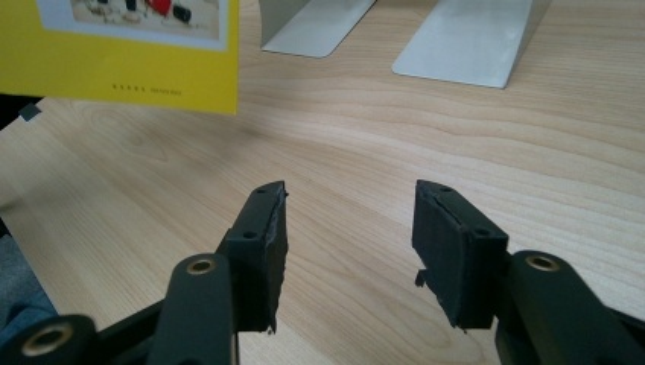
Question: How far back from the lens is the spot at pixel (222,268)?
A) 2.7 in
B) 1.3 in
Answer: A

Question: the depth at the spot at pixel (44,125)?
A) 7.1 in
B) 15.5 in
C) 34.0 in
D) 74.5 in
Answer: B

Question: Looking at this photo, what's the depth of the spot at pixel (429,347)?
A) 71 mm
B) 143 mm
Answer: B

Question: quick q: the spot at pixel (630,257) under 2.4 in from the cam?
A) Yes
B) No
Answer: B

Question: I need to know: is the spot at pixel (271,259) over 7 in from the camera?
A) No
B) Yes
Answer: A

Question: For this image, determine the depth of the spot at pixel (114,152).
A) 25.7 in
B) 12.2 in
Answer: B

